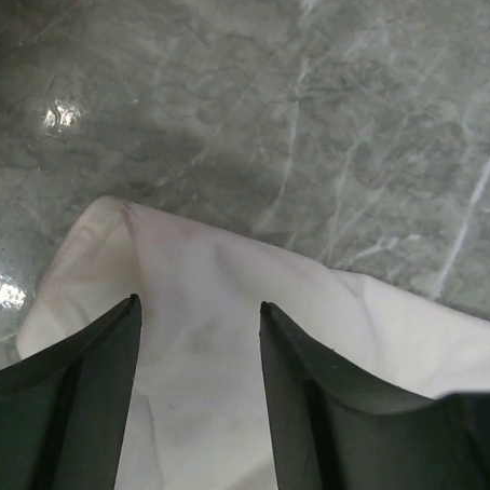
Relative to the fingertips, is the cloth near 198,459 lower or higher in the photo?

In the photo, the cloth near 198,459 appears lower than the fingertips.

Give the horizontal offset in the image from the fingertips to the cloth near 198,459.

Measured sideways from the fingers, the position of the cloth near 198,459 is 0.4 cm to the left.

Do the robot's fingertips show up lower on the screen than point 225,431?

No.

